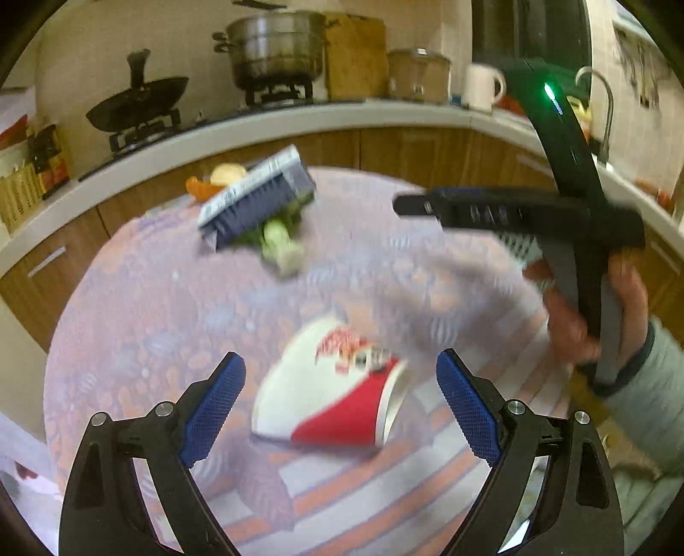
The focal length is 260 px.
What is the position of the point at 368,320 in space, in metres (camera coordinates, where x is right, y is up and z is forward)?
(0.021, -0.028, 0.207)

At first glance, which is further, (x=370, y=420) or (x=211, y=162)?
(x=211, y=162)

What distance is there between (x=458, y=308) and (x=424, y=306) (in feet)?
0.104

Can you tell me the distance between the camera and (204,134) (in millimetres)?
368

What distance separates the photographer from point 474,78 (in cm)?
76.5

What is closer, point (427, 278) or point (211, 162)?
point (427, 278)

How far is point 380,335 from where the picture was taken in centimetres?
19.6

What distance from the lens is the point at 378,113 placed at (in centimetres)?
52.7

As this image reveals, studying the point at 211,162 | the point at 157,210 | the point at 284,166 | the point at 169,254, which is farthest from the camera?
the point at 211,162

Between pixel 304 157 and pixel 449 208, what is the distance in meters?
0.472

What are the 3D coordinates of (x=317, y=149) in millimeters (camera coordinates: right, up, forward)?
(-54, 296, 521)

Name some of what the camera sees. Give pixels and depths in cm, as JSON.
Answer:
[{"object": "tipped paper cup", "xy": [329, 387], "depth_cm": 12.9}, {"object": "table", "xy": [141, 308], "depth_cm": 20.7}]

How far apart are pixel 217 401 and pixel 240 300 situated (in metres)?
0.146

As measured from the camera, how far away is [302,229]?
11.73 inches

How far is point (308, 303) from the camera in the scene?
0.719ft

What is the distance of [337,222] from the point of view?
309 millimetres

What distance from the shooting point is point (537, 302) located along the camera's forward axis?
0.708 feet

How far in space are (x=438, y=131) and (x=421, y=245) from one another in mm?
599
